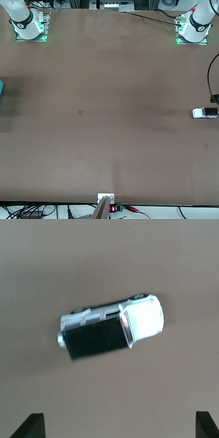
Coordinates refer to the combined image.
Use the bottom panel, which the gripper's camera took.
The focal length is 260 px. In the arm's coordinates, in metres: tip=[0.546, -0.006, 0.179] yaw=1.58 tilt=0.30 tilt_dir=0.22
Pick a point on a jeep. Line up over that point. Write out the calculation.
Jeep: pixel (113, 328)
Going straight down, the gripper lands at: (120, 328)
Gap right in the picture ≈ -0.008 m
Gap up in the picture ≈ 0.001 m
Picture right, in the arm's axes = (cos(yaw), sin(yaw)) = (cos(1.58), sin(1.58)) = (-0.009, 1.000)
Picture up, in the arm's axes = (-sin(yaw), cos(yaw)) = (-1.000, -0.009)
Move = gap right * picture right + gap up * picture up = -0.008 * (-0.009, 1.000) + 0.001 * (-1.000, -0.009) = (-0.001, -0.008) m
New position = tip + move = (0.546, -0.006) + (-0.001, -0.008) = (0.545, -0.014) m
Distance to move = sqrt((-0.001)^2 + (-0.008)^2) = 0.008 m
Lined up to begin with (within 0.02 m)? 0.008 < 0.02, so yes
